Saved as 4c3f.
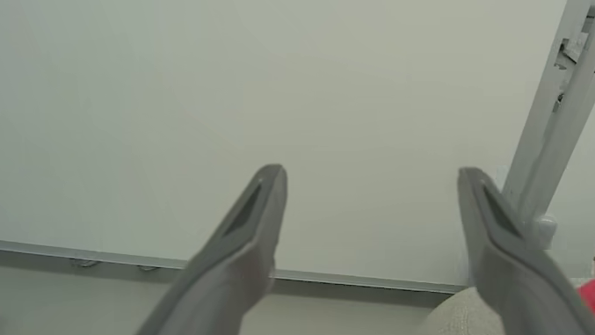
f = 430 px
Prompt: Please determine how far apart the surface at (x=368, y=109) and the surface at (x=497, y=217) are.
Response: Approx. 481 millimeters

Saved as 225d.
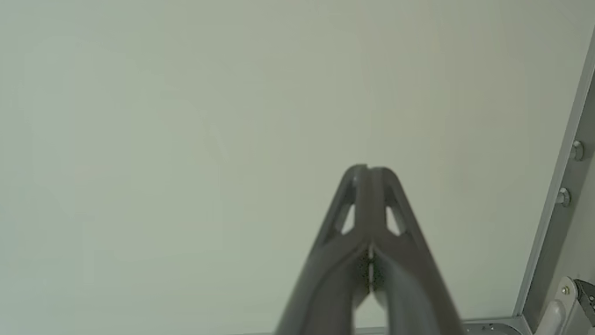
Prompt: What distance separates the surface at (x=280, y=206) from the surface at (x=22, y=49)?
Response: Approx. 444 millimeters

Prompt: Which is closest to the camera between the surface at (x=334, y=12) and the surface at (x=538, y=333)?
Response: The surface at (x=334, y=12)

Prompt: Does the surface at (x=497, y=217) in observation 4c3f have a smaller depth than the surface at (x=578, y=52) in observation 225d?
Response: Yes

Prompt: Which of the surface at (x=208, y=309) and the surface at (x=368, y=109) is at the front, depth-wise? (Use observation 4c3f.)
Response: The surface at (x=208, y=309)

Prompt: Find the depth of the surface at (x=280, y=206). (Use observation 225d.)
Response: Approx. 770 millimeters

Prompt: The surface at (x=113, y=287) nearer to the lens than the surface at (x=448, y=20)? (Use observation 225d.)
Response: No

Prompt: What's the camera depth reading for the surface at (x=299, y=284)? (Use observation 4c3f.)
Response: Approx. 800 millimeters

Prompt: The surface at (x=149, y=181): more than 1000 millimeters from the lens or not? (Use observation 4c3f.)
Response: No

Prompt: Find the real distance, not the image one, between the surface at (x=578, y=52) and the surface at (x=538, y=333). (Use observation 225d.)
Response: Approx. 509 millimeters

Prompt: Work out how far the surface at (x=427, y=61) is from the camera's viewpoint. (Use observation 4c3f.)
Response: Approx. 515 millimeters

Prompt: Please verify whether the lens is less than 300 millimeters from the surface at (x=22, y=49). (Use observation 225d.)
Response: No

